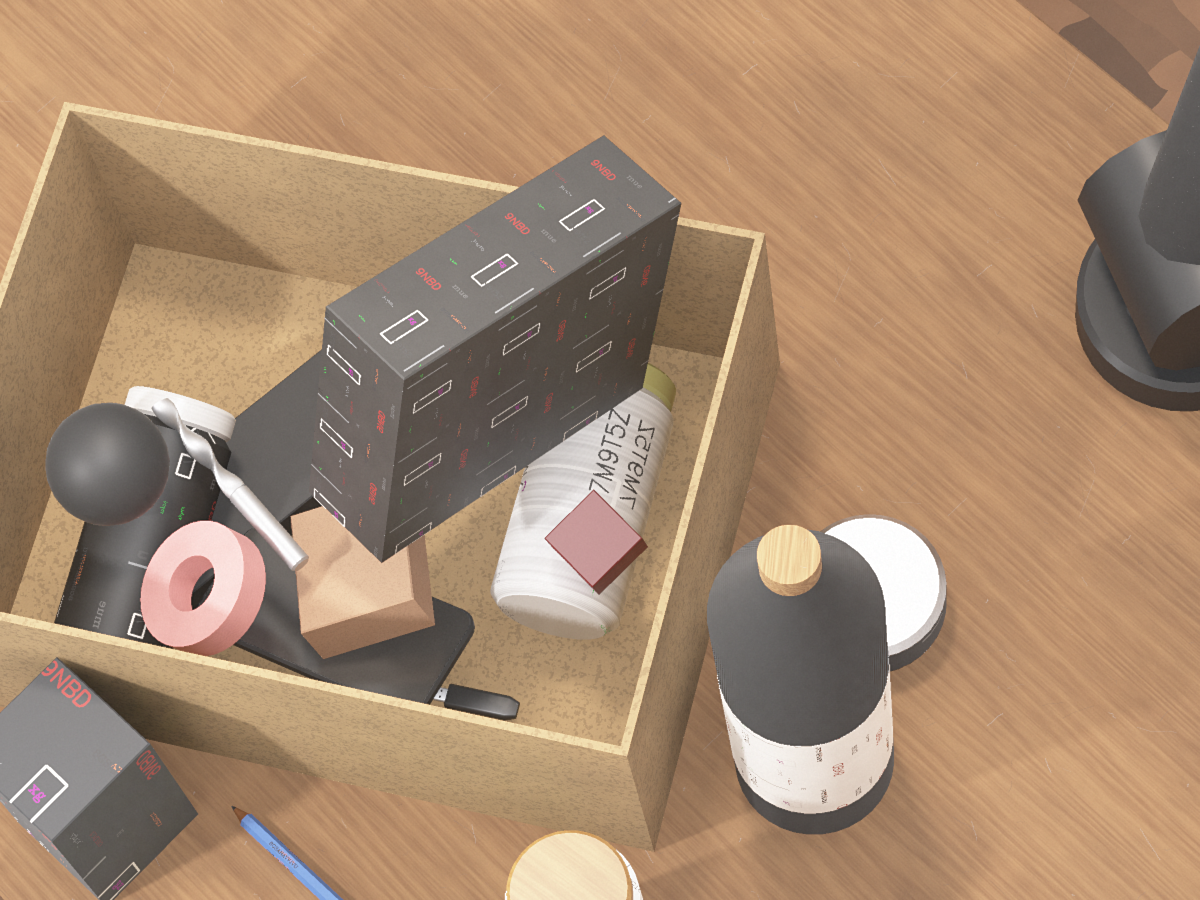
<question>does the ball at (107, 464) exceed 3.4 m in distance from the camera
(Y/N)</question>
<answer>N</answer>
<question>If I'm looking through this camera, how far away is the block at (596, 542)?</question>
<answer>1.86 m</answer>
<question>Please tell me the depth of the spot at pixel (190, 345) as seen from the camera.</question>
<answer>2.05 m</answer>
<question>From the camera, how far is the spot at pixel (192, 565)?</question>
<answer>1.90 m</answer>
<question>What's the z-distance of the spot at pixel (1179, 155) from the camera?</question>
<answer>1.80 m</answer>
